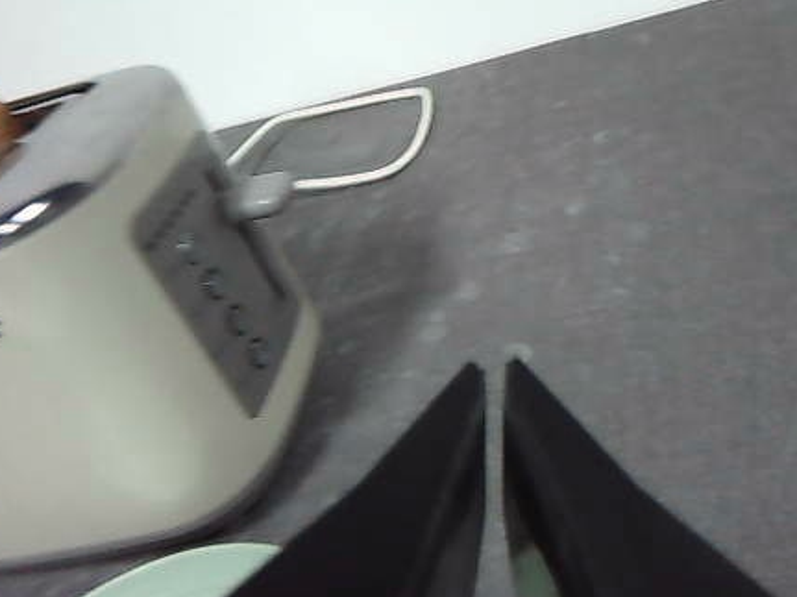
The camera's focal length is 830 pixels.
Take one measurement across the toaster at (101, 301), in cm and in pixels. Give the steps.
Real size ≈ 21.4 cm
Edges: (101, 76), (101, 551)
Apparent size = 551 - 76 = 475 px
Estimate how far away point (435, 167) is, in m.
0.62
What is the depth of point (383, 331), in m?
0.47
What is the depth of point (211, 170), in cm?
38.0
